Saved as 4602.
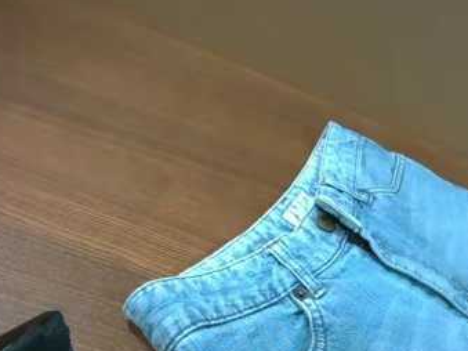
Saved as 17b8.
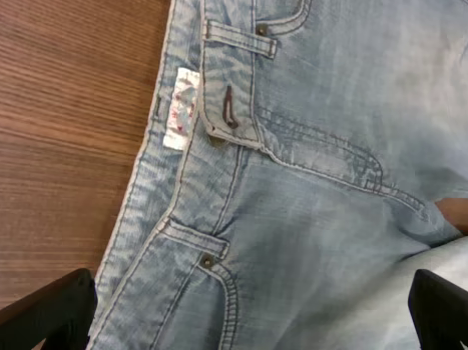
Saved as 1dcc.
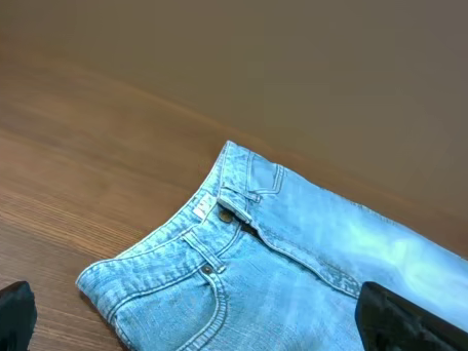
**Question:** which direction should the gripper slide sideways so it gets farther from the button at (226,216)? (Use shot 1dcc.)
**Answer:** left

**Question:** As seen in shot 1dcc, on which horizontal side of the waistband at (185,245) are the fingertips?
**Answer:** right

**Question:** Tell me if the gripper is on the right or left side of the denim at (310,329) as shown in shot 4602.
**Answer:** left

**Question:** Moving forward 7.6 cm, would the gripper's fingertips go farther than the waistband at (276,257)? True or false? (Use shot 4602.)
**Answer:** false

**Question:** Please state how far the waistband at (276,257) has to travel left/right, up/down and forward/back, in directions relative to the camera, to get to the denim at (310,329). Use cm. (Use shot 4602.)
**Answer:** 2.2 cm right, then 3.9 cm down, then 3.5 cm back

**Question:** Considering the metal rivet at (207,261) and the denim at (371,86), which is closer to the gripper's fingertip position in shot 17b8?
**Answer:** the metal rivet

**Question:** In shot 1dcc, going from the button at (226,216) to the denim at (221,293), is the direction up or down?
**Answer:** down

